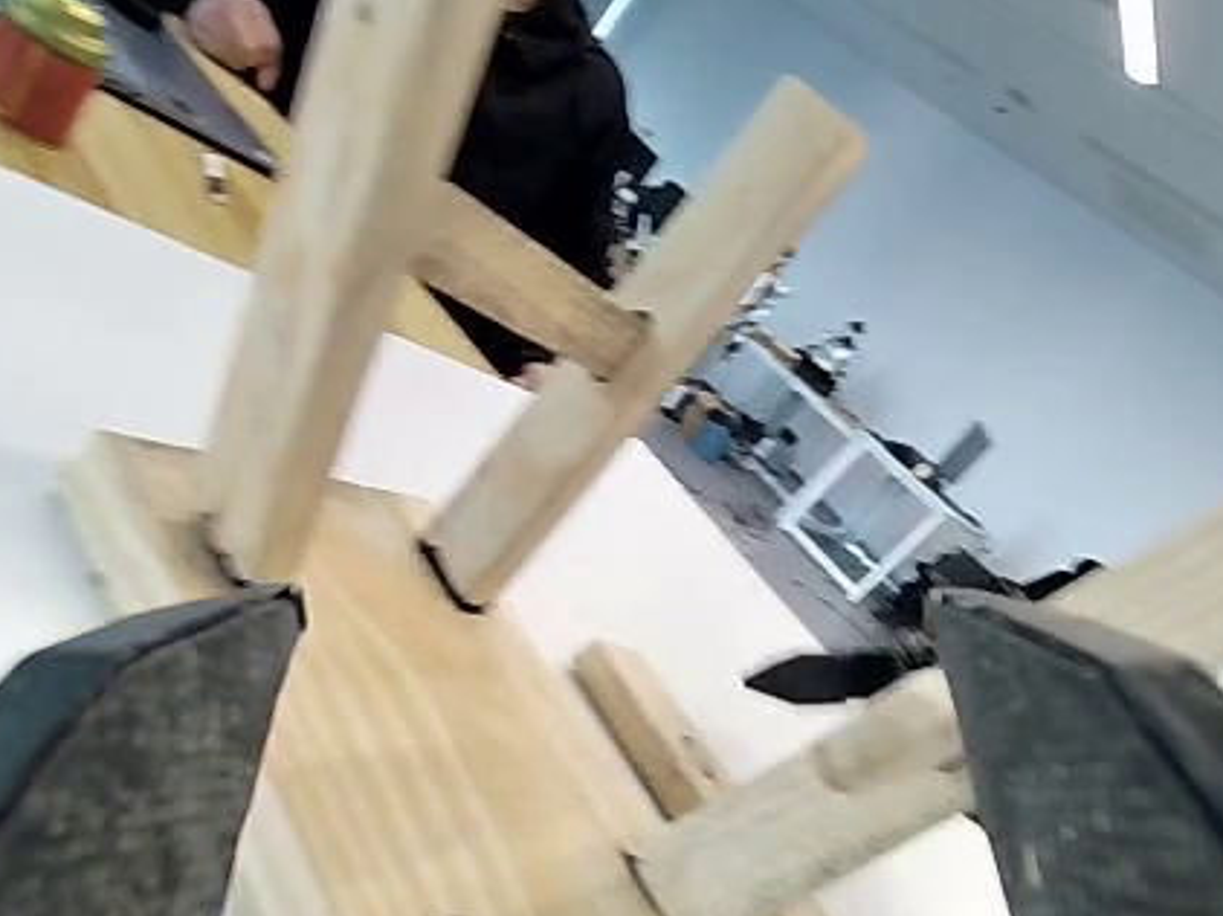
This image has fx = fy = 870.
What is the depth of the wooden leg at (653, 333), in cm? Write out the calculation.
Actual size ≈ 20.7 cm
Edge pixels: (453, 587), (831, 110)
Size in pixels = √((831 − 453)² + (587 − 110)²) = 609 px
Depth = focal length × actual size / size in pixels = 870 × 20.7 / 609 = 29.6 cm
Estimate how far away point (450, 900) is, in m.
0.215
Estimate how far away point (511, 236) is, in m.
0.236
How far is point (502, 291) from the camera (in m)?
0.240
